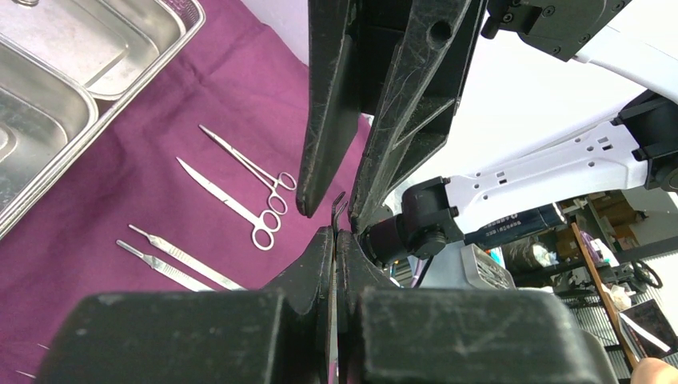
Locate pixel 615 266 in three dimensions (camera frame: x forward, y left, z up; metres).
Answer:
(2.487, -2.014, -0.522)

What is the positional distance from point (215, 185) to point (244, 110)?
0.426 ft

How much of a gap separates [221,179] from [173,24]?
0.560 feet

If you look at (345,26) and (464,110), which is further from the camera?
(464,110)

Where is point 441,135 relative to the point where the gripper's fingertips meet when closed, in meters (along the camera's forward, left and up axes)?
(0.027, -0.055, 0.048)

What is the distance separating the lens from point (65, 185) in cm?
26.5

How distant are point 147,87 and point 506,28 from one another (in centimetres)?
33.6

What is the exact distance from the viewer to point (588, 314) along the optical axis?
8.628 feet

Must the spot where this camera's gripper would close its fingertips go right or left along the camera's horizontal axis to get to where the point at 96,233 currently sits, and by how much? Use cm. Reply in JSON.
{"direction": "left", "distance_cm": 18.6}

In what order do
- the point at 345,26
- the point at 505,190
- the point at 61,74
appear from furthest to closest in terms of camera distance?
1. the point at 505,190
2. the point at 61,74
3. the point at 345,26

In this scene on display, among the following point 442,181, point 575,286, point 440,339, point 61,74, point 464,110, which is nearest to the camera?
point 440,339

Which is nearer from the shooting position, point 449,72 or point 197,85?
point 449,72

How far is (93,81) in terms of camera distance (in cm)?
31.2

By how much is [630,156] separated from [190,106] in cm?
46.5

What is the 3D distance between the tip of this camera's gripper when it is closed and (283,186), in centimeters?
30.5

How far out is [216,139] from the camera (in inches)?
15.50

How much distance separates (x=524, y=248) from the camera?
2.918m

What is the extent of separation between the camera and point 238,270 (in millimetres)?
346

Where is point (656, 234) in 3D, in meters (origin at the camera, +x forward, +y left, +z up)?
(2.698, -2.506, -0.313)

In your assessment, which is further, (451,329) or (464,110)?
(464,110)

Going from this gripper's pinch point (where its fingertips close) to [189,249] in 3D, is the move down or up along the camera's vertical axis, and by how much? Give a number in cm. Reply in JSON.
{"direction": "down", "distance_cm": 3.3}

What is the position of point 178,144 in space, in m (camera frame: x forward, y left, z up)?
(0.354, 0.165, 0.051)

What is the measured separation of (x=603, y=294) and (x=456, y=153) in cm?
231.4

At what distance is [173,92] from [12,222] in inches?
9.21

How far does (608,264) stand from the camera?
2.511 metres

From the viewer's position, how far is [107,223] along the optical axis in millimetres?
274

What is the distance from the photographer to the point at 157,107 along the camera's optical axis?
1.167 ft
